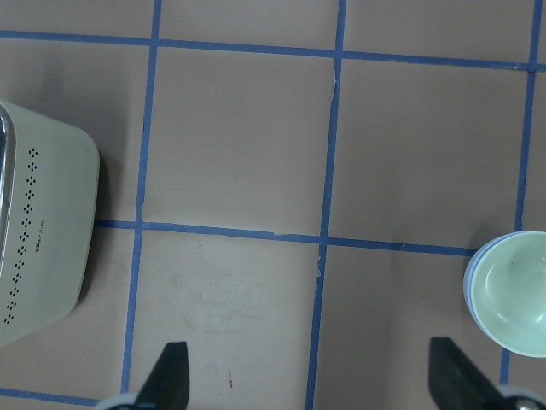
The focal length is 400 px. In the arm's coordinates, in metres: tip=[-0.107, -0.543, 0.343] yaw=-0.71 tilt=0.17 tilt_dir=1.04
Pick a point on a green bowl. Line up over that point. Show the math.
Green bowl: at (515, 302)
Going straight down, the gripper lands at: (296, 266)
Offset right in the picture ≈ 0.268 m
Offset up in the picture ≈ -0.049 m
Picture right, in the arm's axes = (cos(yaw), sin(yaw)) = (cos(-0.71), sin(-0.71)) = (0.758, -0.652)
Picture up, in the arm's axes = (-sin(yaw), cos(yaw)) = (0.652, 0.758)
Move = offset right × picture right + offset up × picture up = 0.268 × (0.758, -0.652) + (-0.049) × (0.652, 0.758) = (0.171, -0.212) m
Goal = tip + move = (-0.107, -0.543) + (0.171, -0.212) = (0.064, -0.755) m
Length of the move = √(0.171² + (-0.212)²) = 0.272 m
Already lined up (within 0.02 m)? 0.272 ≥ 0.02, so no
